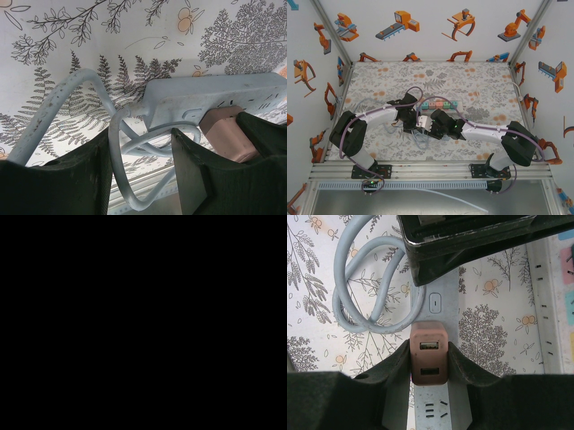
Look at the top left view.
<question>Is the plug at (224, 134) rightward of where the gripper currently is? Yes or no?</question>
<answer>Yes.</answer>
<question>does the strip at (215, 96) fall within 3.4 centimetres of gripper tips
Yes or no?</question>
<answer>No.</answer>
